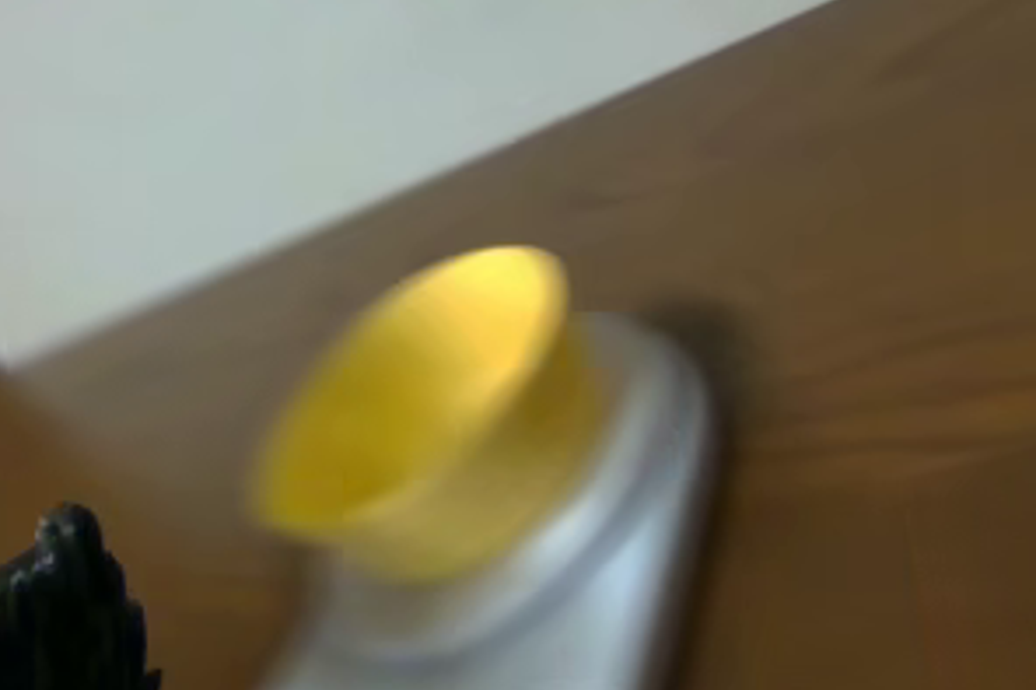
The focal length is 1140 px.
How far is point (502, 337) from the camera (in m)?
0.407
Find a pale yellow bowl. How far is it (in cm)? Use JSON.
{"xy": [393, 443], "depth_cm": 40.7}
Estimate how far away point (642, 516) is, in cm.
35.2
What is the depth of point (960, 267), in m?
0.399
